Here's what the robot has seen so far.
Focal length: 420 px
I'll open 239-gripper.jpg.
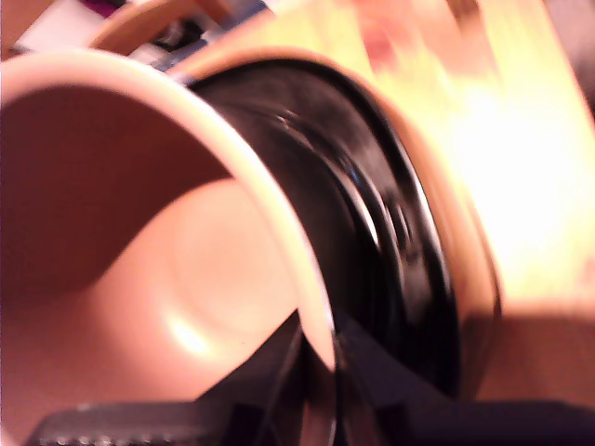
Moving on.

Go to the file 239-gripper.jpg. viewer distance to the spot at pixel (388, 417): 6.7 cm.
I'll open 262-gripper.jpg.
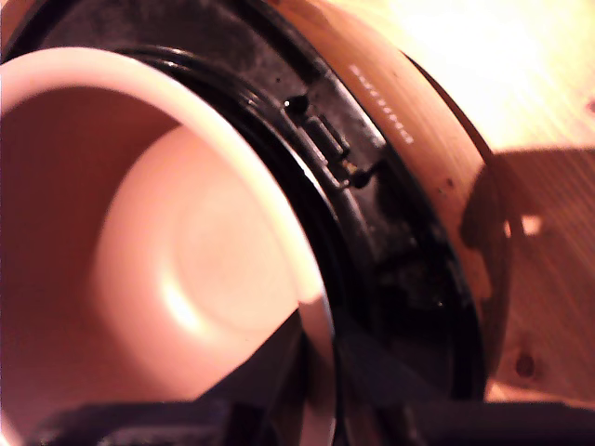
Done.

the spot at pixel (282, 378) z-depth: 8.9 cm.
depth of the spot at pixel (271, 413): 8.0 cm.
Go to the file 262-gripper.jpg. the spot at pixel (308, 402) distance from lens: 11.3 cm.
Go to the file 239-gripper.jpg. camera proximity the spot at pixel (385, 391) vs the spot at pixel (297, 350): The spot at pixel (385, 391).
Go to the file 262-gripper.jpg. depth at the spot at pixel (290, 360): 9.7 cm.
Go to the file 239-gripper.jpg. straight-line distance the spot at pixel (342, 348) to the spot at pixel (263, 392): 2.7 cm.
